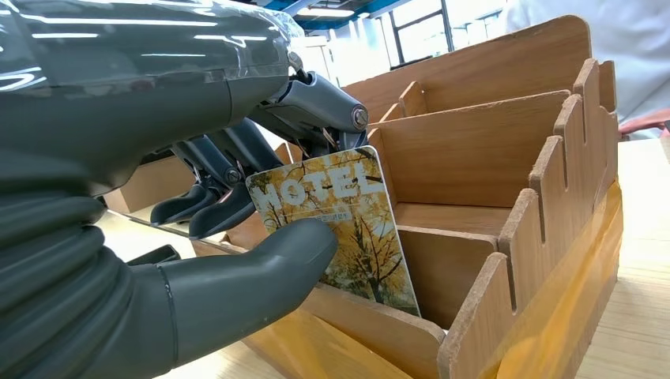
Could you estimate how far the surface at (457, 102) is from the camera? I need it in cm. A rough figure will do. Looks like 24 cm.
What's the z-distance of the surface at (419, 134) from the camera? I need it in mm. I'd say 218 mm.
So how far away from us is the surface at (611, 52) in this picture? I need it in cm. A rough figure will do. About 59 cm.
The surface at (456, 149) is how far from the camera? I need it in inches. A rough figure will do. 8 in from the camera.
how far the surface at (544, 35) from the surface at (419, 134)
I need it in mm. It's about 90 mm.
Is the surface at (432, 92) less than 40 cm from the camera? yes
